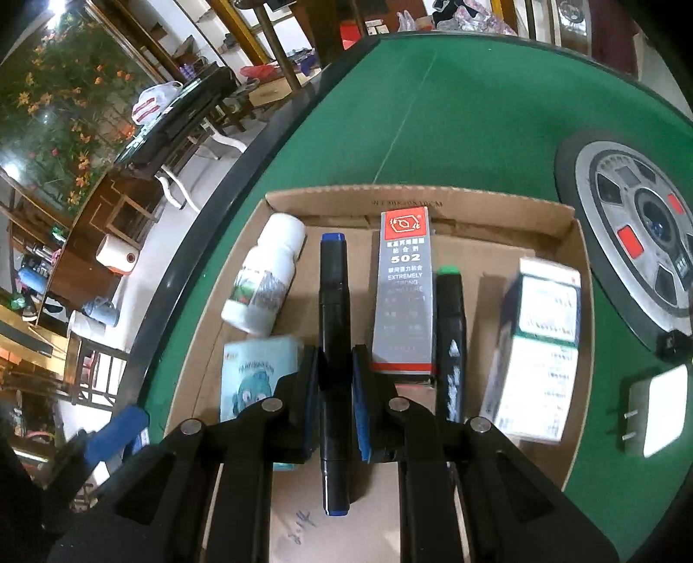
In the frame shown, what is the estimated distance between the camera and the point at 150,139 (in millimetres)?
920

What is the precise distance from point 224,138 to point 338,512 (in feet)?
6.144

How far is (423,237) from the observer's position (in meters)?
0.133

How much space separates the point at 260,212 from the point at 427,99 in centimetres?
21.2

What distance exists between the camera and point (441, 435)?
6.8 cm

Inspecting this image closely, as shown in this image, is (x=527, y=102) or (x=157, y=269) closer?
(x=527, y=102)

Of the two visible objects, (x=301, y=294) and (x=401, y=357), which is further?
(x=301, y=294)

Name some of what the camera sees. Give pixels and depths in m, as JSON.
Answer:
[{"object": "blue marker", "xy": [334, 329], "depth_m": 0.120}]

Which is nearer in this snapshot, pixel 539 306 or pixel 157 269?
pixel 539 306

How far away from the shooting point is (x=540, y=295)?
0.087 meters

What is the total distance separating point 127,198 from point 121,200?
0.083 m

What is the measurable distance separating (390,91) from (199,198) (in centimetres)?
182.5

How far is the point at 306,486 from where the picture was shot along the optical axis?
0.121 meters

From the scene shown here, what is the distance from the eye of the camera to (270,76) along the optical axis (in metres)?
1.605

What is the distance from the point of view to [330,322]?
0.398 feet

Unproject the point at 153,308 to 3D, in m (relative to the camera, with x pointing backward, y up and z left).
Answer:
(-0.238, -0.023, 0.189)

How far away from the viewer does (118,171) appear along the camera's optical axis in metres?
1.027

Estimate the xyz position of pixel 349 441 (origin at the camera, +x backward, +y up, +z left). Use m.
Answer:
(-0.107, -0.069, -0.008)
